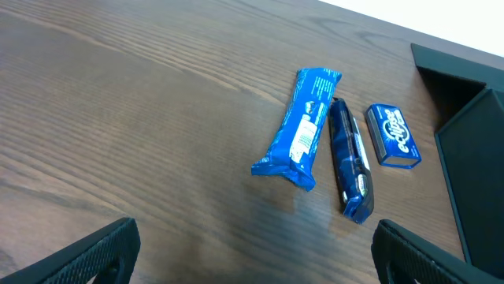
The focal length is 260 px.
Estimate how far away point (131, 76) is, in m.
0.300
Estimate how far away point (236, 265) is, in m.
0.194
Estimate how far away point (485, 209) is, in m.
0.217
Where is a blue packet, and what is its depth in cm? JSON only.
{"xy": [286, 162], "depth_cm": 21.7}
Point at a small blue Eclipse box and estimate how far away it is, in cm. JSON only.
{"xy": [398, 154], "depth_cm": 26.5}
